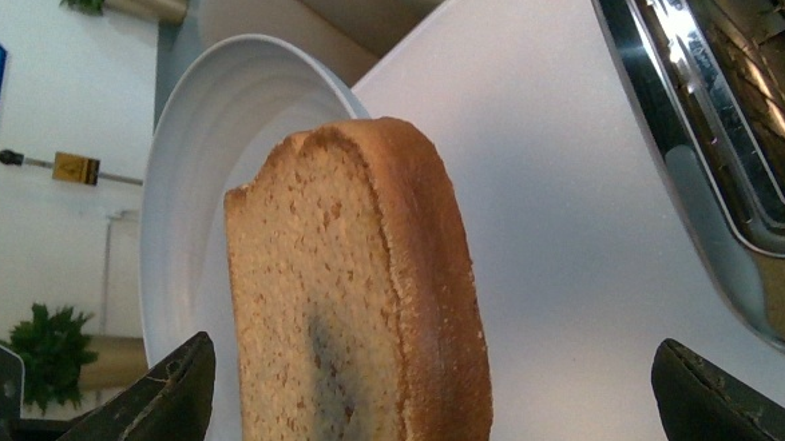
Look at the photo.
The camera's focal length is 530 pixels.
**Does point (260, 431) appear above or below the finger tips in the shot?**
below

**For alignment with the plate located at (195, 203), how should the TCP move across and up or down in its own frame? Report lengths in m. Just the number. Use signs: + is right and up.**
(-0.107, -0.052)

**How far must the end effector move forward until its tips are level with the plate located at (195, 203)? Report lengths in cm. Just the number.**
16.6

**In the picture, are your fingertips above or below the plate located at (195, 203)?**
below

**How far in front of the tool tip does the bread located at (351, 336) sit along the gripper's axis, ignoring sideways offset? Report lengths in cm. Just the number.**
1.3

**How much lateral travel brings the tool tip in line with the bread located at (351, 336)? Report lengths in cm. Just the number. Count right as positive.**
-1.6

